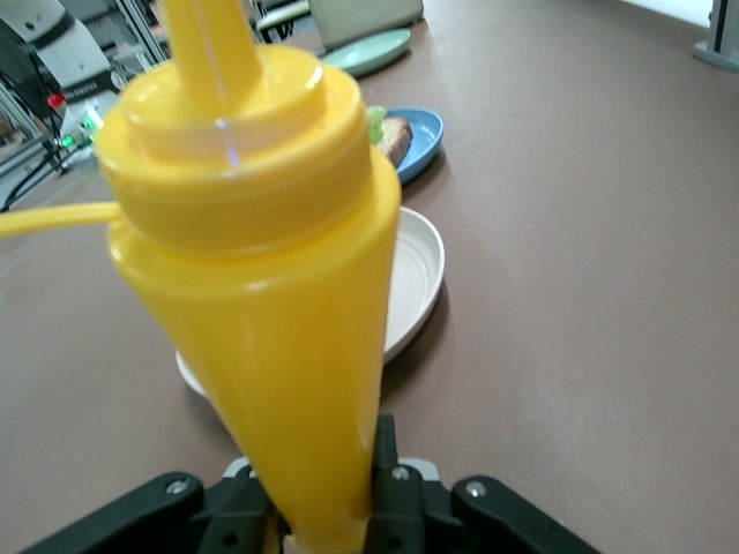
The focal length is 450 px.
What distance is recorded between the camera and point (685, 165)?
327 mm

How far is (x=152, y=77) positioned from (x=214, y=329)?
37mm

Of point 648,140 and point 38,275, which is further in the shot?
point 38,275

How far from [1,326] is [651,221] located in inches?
24.49

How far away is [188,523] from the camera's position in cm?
10.5

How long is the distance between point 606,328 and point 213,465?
0.230 meters

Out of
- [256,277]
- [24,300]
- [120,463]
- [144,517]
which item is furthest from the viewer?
[24,300]

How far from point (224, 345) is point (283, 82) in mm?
39

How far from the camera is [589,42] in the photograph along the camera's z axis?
58.2 cm

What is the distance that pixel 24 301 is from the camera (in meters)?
0.508

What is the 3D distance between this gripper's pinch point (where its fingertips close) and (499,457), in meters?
0.082

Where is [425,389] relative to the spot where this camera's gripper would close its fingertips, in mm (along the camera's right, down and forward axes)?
(40, 1, 81)

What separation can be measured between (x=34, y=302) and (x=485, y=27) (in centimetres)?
81.2

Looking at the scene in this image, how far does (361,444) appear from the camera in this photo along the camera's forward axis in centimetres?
10.6

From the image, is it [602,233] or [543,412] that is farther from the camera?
[602,233]

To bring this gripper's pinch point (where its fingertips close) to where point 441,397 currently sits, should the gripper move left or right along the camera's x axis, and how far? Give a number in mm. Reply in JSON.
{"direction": "right", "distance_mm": 48}

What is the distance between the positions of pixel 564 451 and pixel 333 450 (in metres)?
0.144

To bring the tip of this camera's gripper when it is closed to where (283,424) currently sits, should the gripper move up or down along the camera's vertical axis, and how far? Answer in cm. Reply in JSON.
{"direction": "up", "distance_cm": 3.3}

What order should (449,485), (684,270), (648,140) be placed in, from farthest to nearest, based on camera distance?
(648,140), (684,270), (449,485)

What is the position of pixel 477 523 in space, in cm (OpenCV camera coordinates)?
(2.4, 5.6, 10.1)

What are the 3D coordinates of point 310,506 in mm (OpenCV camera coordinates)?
(-16, 58, 113)

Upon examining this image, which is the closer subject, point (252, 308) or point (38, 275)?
point (252, 308)

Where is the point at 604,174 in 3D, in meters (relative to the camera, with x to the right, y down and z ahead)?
(0.182, -0.082, 0.349)

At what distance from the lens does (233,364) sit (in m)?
0.070

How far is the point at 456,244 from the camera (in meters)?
0.339

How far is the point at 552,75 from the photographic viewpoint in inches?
21.10

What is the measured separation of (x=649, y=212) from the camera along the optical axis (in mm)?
299
